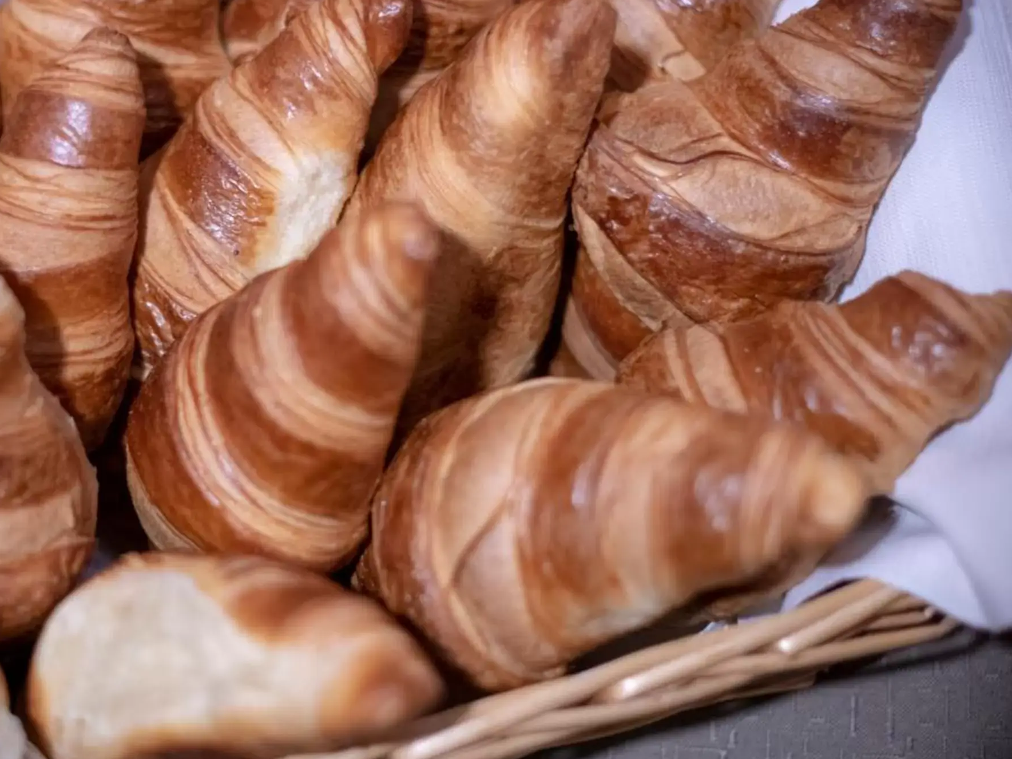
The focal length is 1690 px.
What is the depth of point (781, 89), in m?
0.449
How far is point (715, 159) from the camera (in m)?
0.455
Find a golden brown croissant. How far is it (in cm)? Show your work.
Position in the image: (590, 517)
Edges: (363, 558), (861, 473)
Apparent size = sqrt((861 - 363)^2 + (558 - 473)^2) = 505 px
Real size ≈ 11.5 cm
Depth = focal length * real size / apparent size = 1690 * 11.5 / 505 = 38.5 cm
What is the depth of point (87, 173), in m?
0.442
